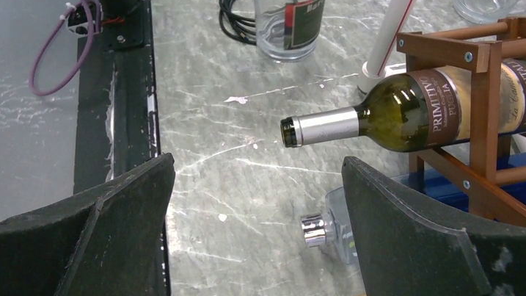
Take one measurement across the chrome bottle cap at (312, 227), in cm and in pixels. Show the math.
Real span ≈ 3.1 cm
Edge pixels: (311, 214), (315, 246)
Span in pixels = √((315 - 311)² + (246 - 214)²) = 32 px
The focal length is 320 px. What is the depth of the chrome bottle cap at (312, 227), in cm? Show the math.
Depth = focal length × real span / span in pixels = 320 × 3.1 / 32 = 31.0 cm
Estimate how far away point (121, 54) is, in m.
0.536
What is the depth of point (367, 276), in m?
0.111
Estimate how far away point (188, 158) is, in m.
0.448
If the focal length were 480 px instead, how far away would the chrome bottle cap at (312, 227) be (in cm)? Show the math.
Depth = focal length × real span / span in pixels = 480 × 3.1 / 32 = 46.5 cm
